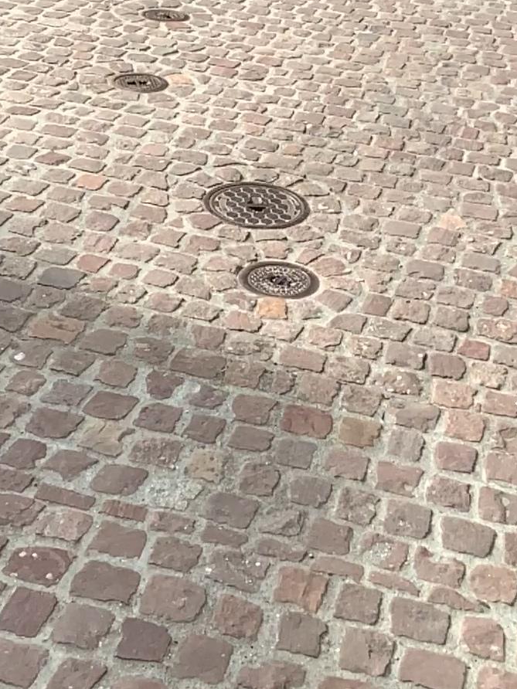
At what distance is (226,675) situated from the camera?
198 centimetres

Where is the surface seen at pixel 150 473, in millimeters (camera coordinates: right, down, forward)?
(-209, 247, 2418)

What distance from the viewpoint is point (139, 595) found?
212cm

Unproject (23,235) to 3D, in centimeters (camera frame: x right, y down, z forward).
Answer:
(-61, -28, 318)

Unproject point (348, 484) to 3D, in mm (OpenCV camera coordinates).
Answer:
(175, 272, 2433)

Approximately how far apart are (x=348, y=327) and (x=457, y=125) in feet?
4.78

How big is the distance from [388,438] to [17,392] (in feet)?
2.56

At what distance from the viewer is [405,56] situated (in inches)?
186

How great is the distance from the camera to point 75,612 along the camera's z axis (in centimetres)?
206

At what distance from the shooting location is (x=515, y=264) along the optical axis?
3.27 metres

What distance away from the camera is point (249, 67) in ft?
14.6

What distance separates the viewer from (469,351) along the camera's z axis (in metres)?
2.89

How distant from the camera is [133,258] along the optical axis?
3131 millimetres

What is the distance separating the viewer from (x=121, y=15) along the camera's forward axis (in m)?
4.85
